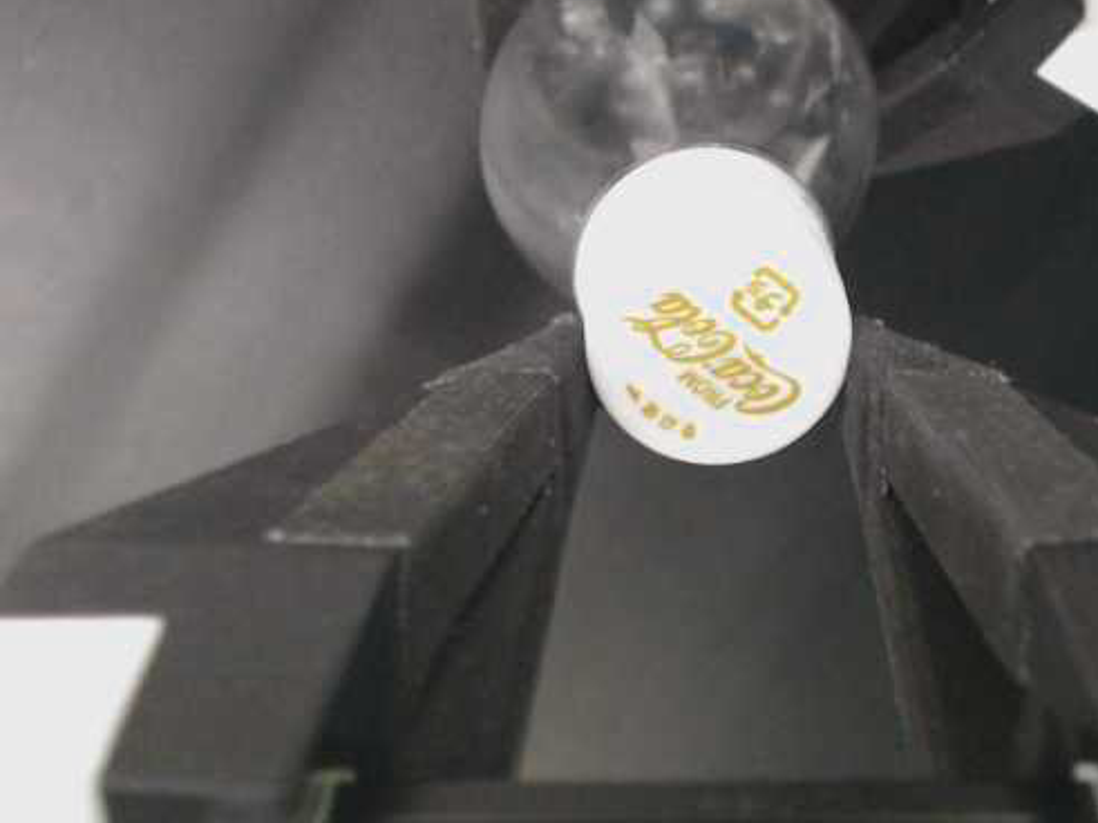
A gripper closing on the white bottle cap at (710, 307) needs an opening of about 28 mm.
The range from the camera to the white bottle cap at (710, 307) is 152 mm.
